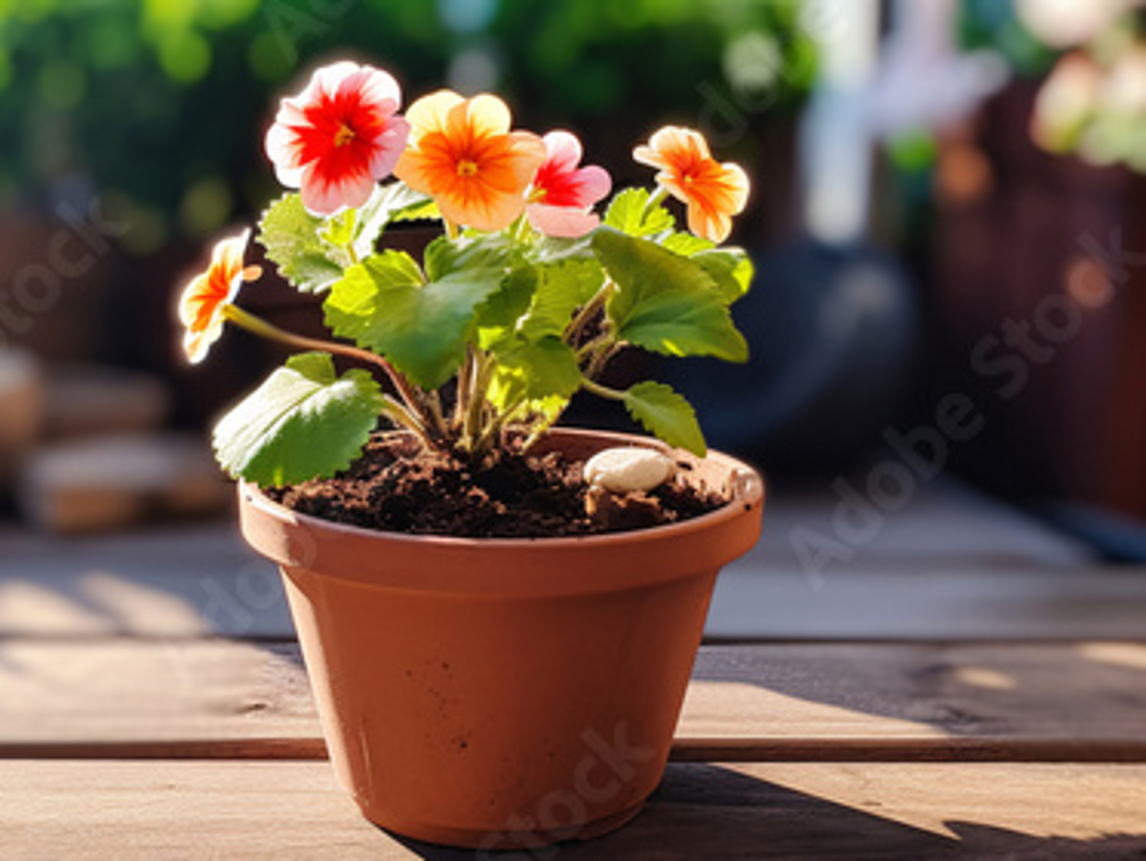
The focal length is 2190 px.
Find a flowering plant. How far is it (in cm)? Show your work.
Position in the image: (465, 284)
Edge pixels: (182, 309), (741, 253)
Span in pixels = sqrt((741 - 182)**2 + (309 - 253)**2) = 562 px
Physical span ~ 16.4 cm
Depth = focal length * physical span / span in pixels = 2190 * 16.4 / 562 = 63.9 cm
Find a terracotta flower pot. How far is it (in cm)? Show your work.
Position in the image: (505, 659)
Edge pixels: (314, 684), (702, 634)
Span in pixels = sqrt((702 - 314)**2 + (684 - 634)**2) = 391 px
Physical span ~ 11.1 cm
Depth = focal length * physical span / span in pixels = 2190 * 11.1 / 391 = 62.2 cm
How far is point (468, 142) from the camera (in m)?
0.63
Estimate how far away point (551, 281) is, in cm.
65.0
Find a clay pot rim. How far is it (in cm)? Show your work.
Position in the image: (511, 555)
Edge pixels: (259, 548), (757, 536)
Span in pixels = sqrt((757 - 259)**2 + (548 - 536)**2) = 498 px
Physical span ~ 13.9 cm
Depth = focal length * physical span / span in pixels = 2190 * 13.9 / 498 = 61.1 cm
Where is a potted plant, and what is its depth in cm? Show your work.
Position in the image: (477, 487)
Edge pixels: (447, 93), (526, 844)
Span in pixels = sqrt((526 - 447)**2 + (844 - 93)**2) = 755 px
Physical span ~ 21.8 cm
Depth = focal length * physical span / span in pixels = 2190 * 21.8 / 755 = 63.2 cm
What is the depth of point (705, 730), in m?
0.70
